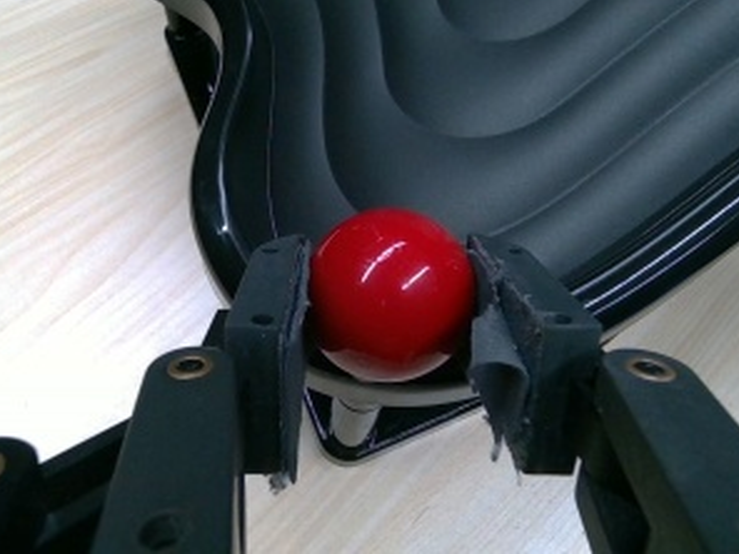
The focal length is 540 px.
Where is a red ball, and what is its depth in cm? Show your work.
Position in the image: (390, 290)
Endpoints: (391, 208), (391, 383)
Apparent size = 383 - 208 = 175 px
Real size ~ 3.1 cm
Depth = focal length * real size / apparent size = 540 * 3.1 / 175 = 9.6 cm
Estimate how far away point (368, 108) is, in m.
0.15
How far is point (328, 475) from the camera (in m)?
0.21
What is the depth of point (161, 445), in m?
0.06
